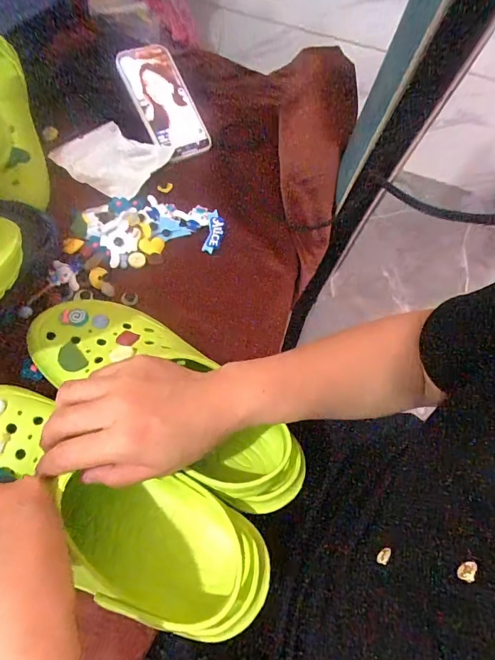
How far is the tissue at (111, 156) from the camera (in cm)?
57.7
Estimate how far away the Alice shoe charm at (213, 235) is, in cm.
52.4
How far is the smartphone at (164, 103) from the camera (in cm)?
59.2
